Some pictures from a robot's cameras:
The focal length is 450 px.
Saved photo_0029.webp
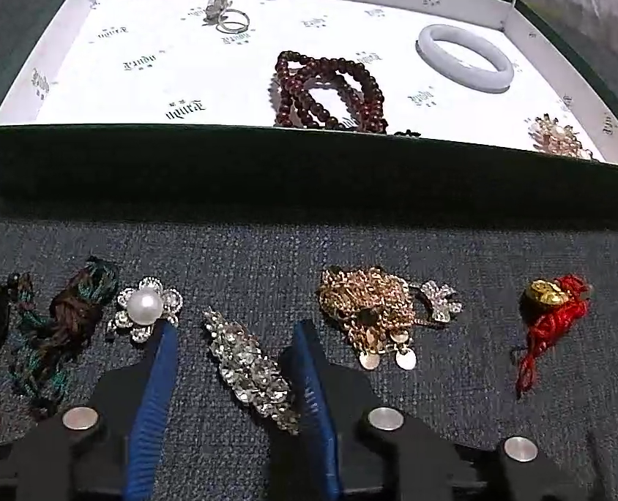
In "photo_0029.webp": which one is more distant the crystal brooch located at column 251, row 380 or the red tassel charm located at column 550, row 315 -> the red tassel charm
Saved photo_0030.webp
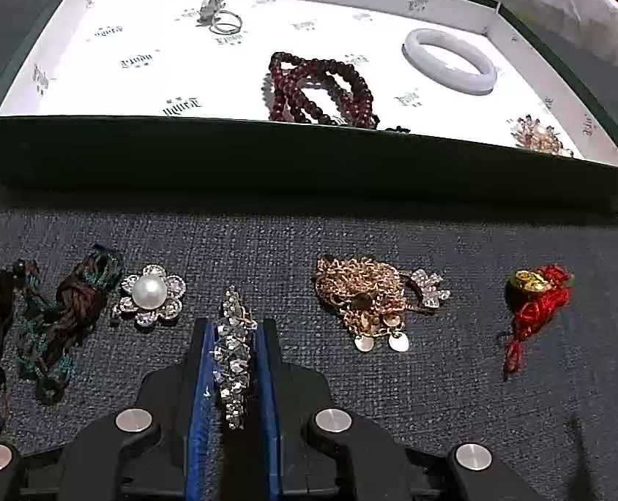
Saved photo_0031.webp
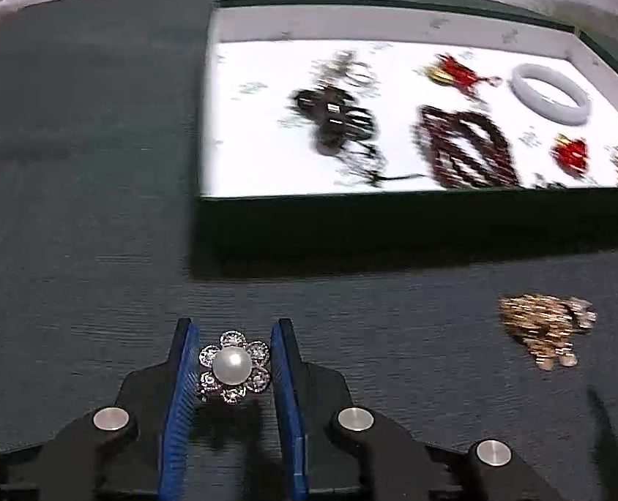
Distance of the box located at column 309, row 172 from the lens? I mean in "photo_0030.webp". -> ~16.1 centimetres
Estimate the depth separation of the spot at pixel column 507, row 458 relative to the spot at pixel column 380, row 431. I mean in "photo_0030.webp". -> ~5.1 centimetres
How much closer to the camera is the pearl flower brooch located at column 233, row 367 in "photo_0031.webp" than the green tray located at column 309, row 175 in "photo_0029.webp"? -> 3.6 centimetres
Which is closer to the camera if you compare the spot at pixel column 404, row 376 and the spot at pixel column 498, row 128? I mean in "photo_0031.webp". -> the spot at pixel column 404, row 376
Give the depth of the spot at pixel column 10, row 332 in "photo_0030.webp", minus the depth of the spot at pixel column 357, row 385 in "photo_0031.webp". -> -3.9 centimetres
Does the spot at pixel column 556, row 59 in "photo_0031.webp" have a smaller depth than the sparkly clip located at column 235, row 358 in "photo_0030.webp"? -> no
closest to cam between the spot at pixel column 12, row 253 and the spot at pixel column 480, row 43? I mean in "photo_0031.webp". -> the spot at pixel column 12, row 253
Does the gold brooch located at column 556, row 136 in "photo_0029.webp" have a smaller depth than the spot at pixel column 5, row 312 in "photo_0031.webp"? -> no
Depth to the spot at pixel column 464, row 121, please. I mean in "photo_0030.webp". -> ~24.0 centimetres
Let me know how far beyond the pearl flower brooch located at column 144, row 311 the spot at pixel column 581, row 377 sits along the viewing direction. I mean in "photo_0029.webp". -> ~2.2 centimetres
